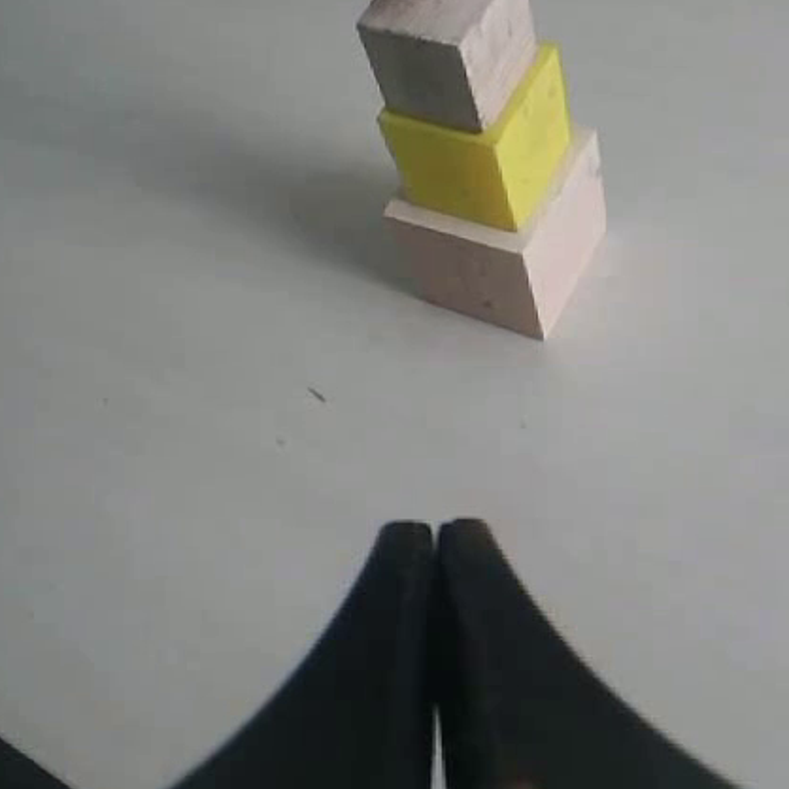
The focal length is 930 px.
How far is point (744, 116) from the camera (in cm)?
53.9
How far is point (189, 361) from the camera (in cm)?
54.1
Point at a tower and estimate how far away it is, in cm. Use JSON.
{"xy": [487, 159], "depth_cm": 39.3}
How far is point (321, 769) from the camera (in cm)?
6.6
